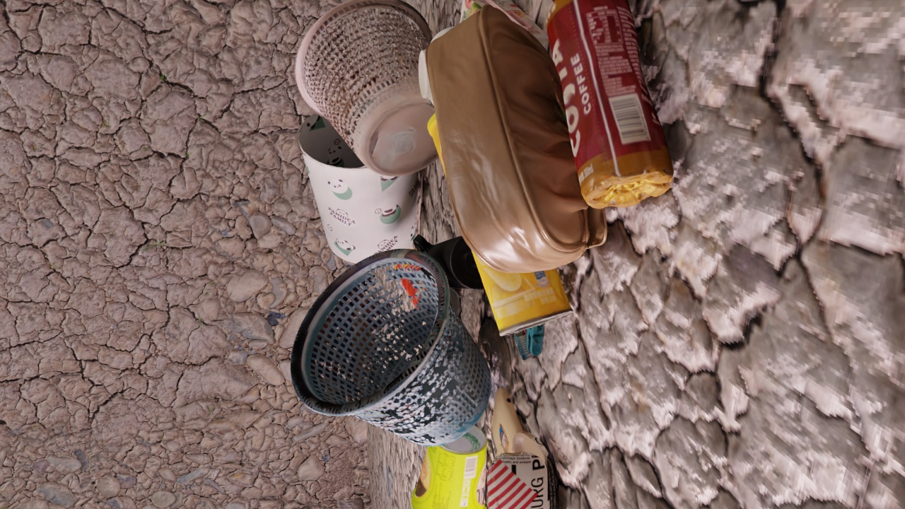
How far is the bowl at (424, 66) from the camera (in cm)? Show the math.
Edge pixels: (449, 27), (431, 103)
Real size across the line of sight ~ 9.9 cm
Apparent size = sqrt((449 - 431)**2 + (103 - 27)**2) = 78 px
Focal length ~ 650 px
Distance = focal length * real size / apparent size = 650 * 9.9 / 78 = 82.5 cm
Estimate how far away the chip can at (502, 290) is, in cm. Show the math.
Edge pixels: (435, 115), (514, 334)
Real size across the line of sight ~ 21.4 cm
Apparent size = sqrt((514 - 435)**2 + (334 - 115)**2) = 233 px
Distance = focal length * real size / apparent size = 650 * 21.4 / 233 = 59.7 cm
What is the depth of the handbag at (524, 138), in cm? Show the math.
Edge pixels: (463, 20), (548, 270)
Real size across the line of sight ~ 20.5 cm
Apparent size = sqrt((548 - 463)**2 + (270 - 20)**2) = 264 px
Distance = focal length * real size / apparent size = 650 * 20.5 / 264 = 50.5 cm
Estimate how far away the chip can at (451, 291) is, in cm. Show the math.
Edge pixels: (400, 249), (461, 318)
Real size across the line of sight ~ 15.5 cm
Apparent size = sqrt((461 - 400)**2 + (318 - 249)**2) = 92 px
Distance = focal length * real size / apparent size = 650 * 15.5 / 92 = 109.5 cm
